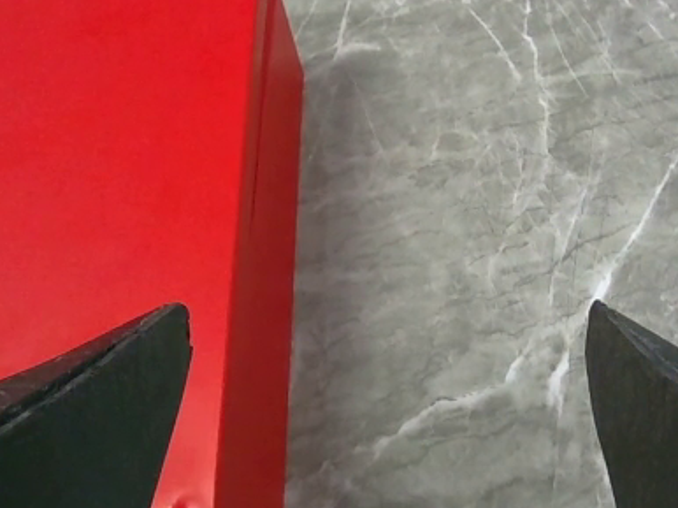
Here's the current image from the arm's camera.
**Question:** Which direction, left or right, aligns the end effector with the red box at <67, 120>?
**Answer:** The red box at <67, 120>? left.

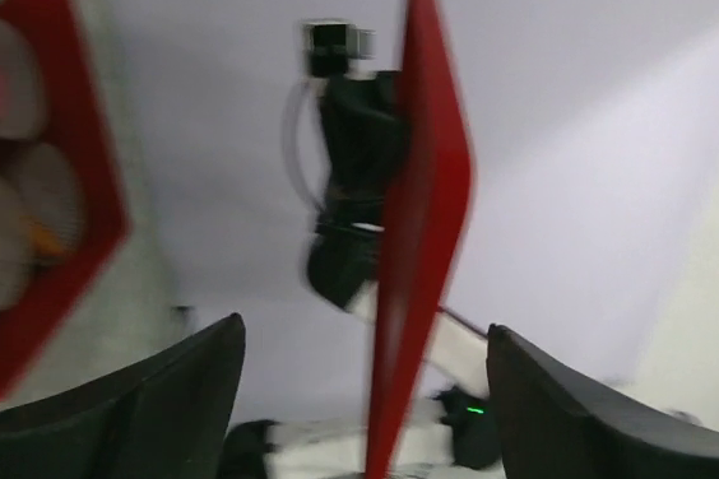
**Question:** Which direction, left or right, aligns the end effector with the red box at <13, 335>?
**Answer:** The red box at <13, 335>? left.

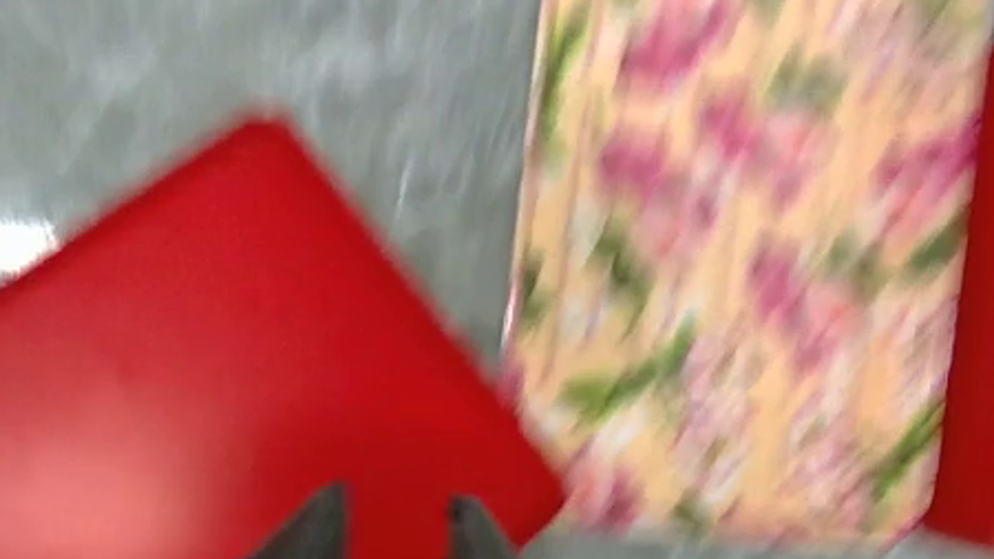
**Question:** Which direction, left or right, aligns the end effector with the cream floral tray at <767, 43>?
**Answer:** The cream floral tray at <767, 43>? right.

